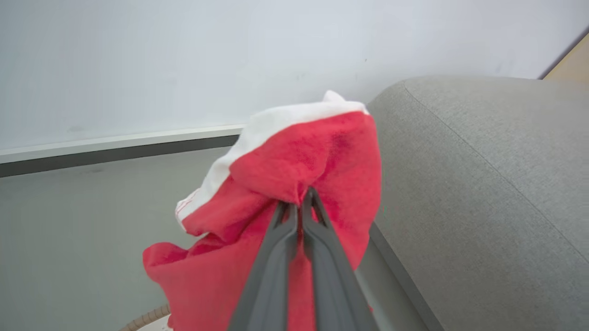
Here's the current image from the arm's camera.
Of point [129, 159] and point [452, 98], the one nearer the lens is point [452, 98].
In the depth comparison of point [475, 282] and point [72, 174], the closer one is point [475, 282].
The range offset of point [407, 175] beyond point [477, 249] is 8 cm.
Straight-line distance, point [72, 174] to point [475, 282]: 79 cm.
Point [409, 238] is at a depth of 39 cm.
